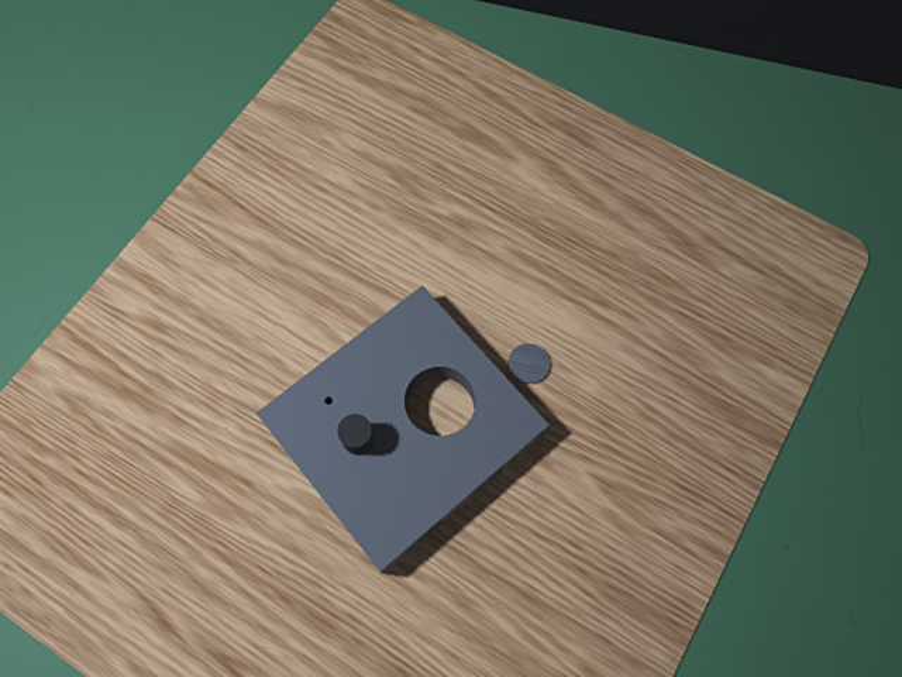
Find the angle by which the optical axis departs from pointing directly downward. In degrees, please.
20
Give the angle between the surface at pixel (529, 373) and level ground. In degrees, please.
0
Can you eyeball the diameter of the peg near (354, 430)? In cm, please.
1.6
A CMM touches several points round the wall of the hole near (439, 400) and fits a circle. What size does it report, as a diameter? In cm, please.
3.6
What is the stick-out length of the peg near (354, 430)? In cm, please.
1.9
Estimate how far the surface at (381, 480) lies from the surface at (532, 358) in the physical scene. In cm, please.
10.4
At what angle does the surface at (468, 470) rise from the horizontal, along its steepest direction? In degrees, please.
0
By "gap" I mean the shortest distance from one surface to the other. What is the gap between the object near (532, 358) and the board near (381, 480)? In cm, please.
0.8
